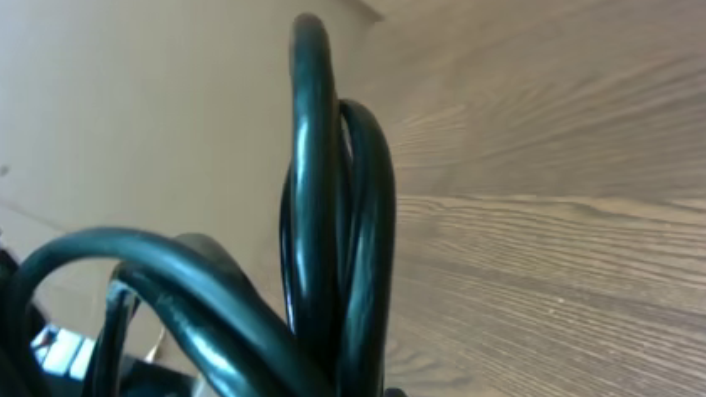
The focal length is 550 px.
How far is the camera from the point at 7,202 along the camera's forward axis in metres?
0.85

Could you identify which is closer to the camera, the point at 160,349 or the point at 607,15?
the point at 607,15

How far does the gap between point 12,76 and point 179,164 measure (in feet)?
0.90

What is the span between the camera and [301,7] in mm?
1050

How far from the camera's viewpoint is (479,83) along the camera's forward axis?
0.64 metres

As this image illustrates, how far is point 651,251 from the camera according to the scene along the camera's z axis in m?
0.35

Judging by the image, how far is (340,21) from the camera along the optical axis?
1.08 m

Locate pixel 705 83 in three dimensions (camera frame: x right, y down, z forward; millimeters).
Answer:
(248, -81, 376)

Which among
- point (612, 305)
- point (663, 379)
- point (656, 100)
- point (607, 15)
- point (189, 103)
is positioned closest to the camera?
point (663, 379)

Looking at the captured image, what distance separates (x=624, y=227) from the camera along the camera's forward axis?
377 millimetres

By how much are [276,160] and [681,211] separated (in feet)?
2.55

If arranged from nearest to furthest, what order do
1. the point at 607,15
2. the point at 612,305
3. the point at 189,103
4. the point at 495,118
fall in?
the point at 612,305, the point at 607,15, the point at 495,118, the point at 189,103

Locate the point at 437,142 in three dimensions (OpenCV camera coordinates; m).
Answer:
(0.102, -0.067, 0.656)

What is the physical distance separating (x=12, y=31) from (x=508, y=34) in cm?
74.0

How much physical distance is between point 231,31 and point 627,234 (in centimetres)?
81.4

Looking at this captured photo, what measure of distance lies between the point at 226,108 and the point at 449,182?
539mm

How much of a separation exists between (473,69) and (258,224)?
51.6cm

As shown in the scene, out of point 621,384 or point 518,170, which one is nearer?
point 621,384

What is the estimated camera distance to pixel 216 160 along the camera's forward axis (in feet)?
3.23

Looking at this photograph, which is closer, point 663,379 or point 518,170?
point 663,379

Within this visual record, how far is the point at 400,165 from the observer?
70.9cm

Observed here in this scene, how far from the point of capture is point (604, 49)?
0.48 m

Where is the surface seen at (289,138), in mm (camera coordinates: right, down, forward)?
(-118, -112, 1043)
